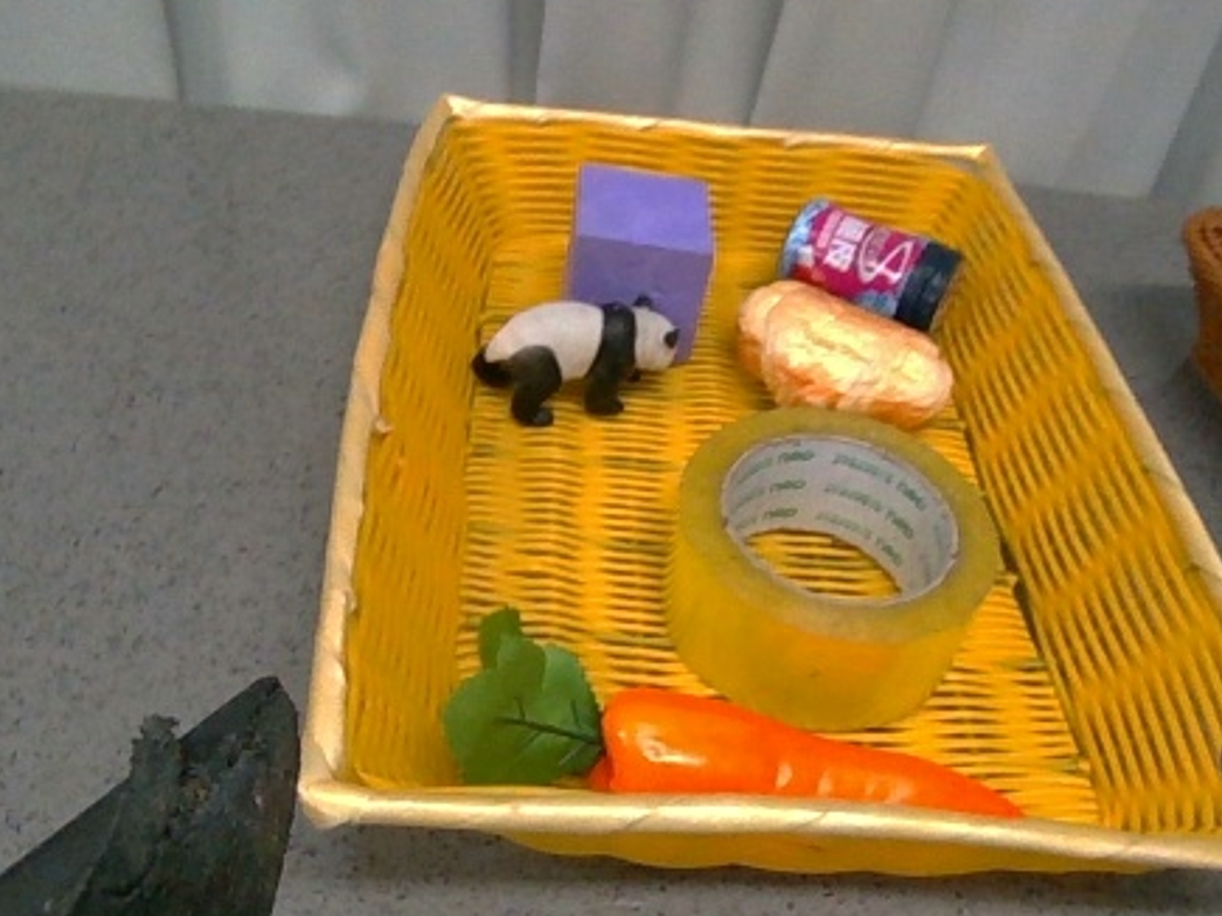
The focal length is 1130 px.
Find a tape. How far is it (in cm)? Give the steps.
Pixel: (813, 658)
Edge pixels: (680, 490), (958, 643)
Apparent span = sqrt((958 - 680)^2 + (643 - 490)^2) = 317 px
Actual span ≈ 10.5 cm
Distance from the camera = focal length * actual span / apparent span = 1130 * 10.5 / 317 = 37.4 cm
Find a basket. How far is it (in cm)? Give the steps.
Pixel: (1113, 650)
Edge pixels: (342, 462), (1209, 542)
Apparent span = sqrt((1209 - 342)^2 + (542 - 462)^2) = 871 px
Actual span ≈ 29.4 cm
Distance from the camera = focal length * actual span / apparent span = 1130 * 29.4 / 871 = 38.1 cm
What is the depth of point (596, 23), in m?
0.603
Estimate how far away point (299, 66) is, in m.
0.632
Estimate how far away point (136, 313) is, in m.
0.500
